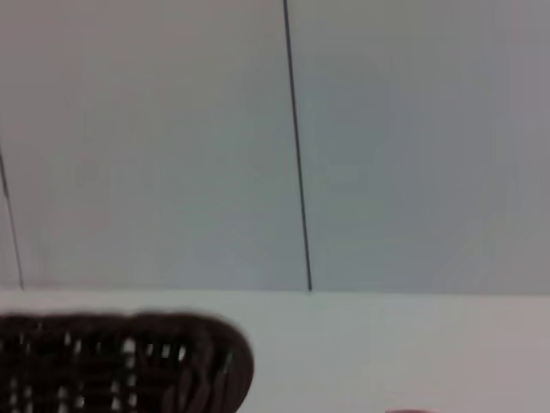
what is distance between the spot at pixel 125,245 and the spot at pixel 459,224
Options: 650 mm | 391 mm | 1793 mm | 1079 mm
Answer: 391 mm
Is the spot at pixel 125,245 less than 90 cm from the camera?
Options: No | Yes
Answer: Yes
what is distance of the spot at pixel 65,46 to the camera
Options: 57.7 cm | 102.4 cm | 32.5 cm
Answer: 57.7 cm
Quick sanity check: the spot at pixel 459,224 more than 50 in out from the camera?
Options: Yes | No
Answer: No
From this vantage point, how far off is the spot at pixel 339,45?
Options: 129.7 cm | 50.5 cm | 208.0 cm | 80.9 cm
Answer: 50.5 cm
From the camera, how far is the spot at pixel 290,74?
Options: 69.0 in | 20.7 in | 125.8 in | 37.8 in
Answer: 20.7 in
